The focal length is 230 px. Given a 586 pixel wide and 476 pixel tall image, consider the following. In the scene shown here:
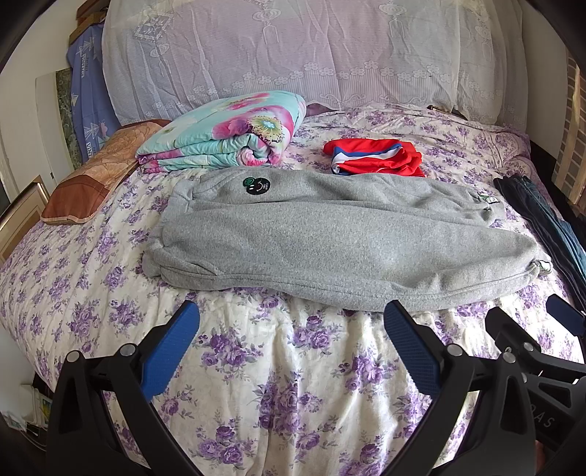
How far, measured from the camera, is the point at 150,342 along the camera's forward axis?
68mm

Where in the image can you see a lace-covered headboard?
[293,54]

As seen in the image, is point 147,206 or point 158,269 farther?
point 147,206

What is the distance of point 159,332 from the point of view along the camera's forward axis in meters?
0.08

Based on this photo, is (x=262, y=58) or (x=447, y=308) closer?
(x=447, y=308)

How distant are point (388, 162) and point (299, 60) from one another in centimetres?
53.4

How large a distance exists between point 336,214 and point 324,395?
21.6 centimetres

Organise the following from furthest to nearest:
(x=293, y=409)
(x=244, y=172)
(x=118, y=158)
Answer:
(x=118, y=158) > (x=244, y=172) > (x=293, y=409)

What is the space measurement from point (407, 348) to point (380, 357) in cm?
14.8

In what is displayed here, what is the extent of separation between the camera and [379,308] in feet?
0.71

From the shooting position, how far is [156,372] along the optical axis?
6.1cm

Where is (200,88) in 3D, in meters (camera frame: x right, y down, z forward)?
(-0.368, -0.614, 0.705)

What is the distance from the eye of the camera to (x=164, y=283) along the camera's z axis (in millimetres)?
271

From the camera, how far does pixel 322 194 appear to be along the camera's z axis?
0.36 meters

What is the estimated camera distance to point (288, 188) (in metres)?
0.36

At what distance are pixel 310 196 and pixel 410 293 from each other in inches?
8.54

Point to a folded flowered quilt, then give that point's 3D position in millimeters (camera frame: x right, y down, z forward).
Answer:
(226, 135), at (-149, -243, 468)

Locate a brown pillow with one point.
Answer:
[88,182]

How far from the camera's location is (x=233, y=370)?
18.5 centimetres

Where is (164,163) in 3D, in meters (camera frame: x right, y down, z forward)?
(-0.348, -0.212, 0.526)
